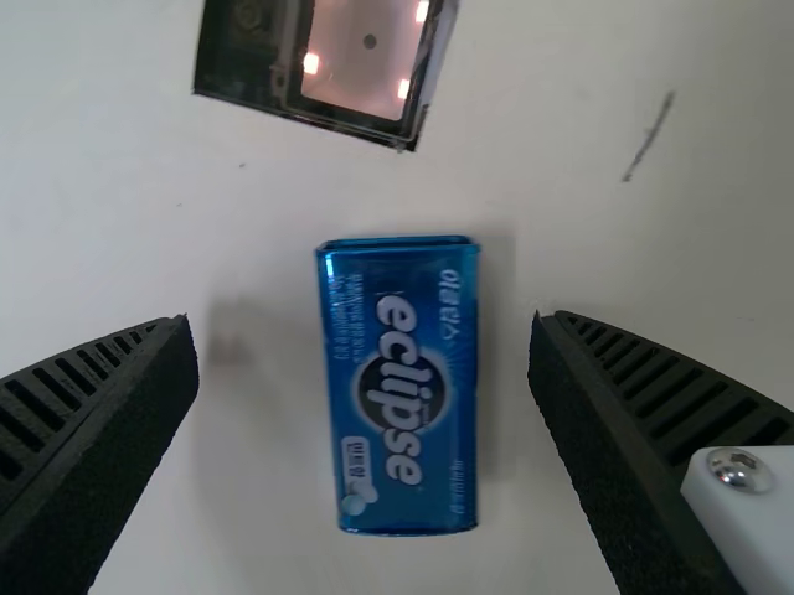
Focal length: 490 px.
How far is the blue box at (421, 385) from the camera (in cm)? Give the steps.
True size ~ 3.5 cm
Edge pixels: (329, 389), (475, 383)
Size in pixels = sqrt((475 - 329)**2 + (389 - 383)**2) = 146 px
Distance from the camera = focal length * true size / size in pixels = 490 * 3.5 / 146 = 11.7 cm
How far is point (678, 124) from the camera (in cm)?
10.9
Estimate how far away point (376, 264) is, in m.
0.11
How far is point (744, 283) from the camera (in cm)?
11.9
